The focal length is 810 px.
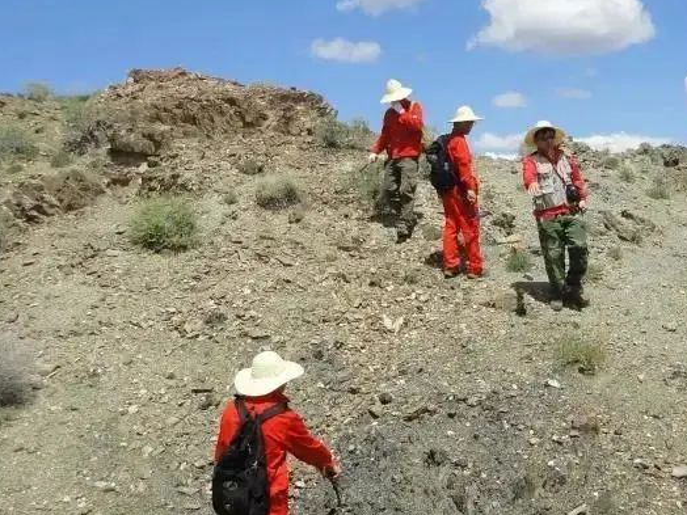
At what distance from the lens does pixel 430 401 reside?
6654 mm

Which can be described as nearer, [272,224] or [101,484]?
[101,484]

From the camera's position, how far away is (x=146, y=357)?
8.43 metres

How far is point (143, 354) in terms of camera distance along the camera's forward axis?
27.8ft

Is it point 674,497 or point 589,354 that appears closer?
point 674,497

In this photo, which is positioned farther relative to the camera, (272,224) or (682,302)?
(272,224)

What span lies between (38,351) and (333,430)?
3.66 metres

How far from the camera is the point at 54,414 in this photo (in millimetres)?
7746

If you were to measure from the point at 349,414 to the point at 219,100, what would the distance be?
827 cm

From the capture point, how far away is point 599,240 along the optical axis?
10636 millimetres

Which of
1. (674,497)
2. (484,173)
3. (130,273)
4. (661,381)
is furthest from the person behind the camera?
(484,173)

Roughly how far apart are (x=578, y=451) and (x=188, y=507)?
302 cm

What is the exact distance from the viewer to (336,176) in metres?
11.8

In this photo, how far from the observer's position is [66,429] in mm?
7540

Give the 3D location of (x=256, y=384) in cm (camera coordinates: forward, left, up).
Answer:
(483, 50, -75)

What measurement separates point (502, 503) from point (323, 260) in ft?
15.4

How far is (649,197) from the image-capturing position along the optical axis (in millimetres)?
14203

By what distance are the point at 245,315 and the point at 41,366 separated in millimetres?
2058

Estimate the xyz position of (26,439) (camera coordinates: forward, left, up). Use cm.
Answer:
(746, 276, -161)

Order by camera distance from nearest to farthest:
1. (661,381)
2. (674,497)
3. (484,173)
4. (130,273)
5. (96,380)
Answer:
1. (674,497)
2. (661,381)
3. (96,380)
4. (130,273)
5. (484,173)

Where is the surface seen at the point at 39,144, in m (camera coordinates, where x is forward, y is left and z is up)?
(14.83, 5.27, 1.98)

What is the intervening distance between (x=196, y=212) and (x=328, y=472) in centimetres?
679

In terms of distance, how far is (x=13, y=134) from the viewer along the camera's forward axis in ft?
47.8
